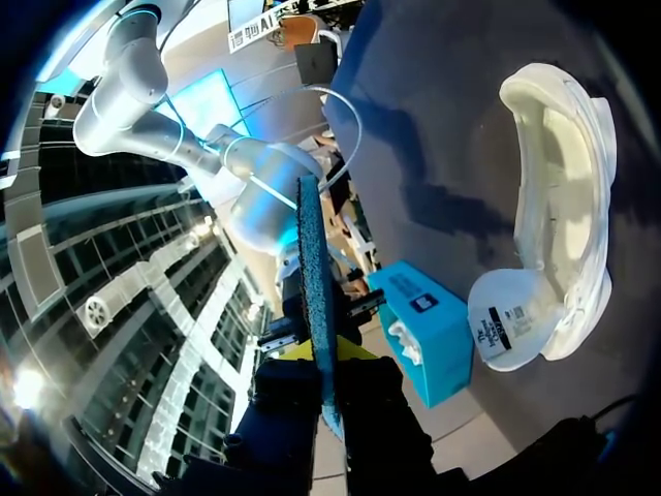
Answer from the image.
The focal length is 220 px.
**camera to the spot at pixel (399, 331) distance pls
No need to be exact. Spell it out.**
two feet

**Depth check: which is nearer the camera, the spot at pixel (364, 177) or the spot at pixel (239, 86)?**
the spot at pixel (364, 177)

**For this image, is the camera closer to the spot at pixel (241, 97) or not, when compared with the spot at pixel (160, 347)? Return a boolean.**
true

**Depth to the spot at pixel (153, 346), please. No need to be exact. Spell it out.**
nine feet

